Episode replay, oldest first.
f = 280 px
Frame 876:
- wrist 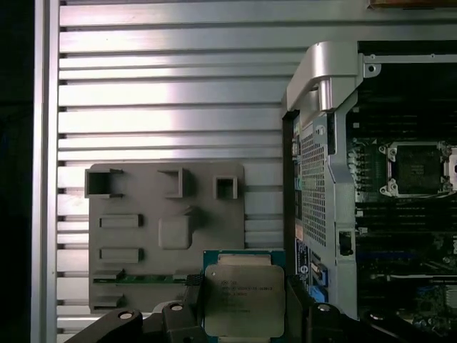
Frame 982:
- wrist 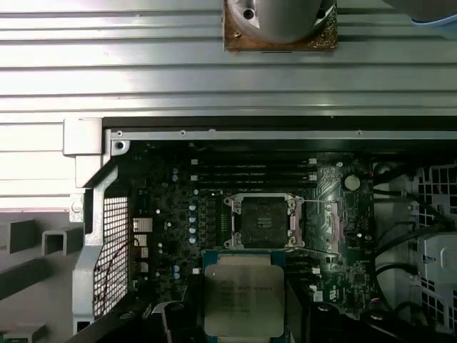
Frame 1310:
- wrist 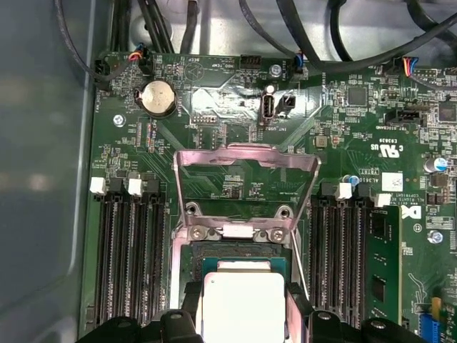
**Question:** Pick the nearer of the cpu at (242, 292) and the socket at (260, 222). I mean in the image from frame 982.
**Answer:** The cpu

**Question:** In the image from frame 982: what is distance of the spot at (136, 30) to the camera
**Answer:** ~40.2 cm

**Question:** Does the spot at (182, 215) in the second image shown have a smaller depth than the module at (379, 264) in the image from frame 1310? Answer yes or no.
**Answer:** No

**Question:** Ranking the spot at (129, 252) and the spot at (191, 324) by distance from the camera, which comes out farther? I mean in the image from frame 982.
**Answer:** The spot at (129, 252)

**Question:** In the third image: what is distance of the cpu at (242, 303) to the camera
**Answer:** ~14.4 cm

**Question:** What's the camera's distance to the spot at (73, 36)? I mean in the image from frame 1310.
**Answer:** ~15.3 cm

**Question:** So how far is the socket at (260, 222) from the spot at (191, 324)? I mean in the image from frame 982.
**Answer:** ~26.9 cm

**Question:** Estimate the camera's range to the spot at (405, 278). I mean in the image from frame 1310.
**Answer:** ~16.9 cm

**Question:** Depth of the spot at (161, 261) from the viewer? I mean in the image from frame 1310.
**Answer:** ~16.5 cm

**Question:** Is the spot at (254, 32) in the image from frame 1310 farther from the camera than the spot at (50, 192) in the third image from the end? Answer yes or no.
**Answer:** No

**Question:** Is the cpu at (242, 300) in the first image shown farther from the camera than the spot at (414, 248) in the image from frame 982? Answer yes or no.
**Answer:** No

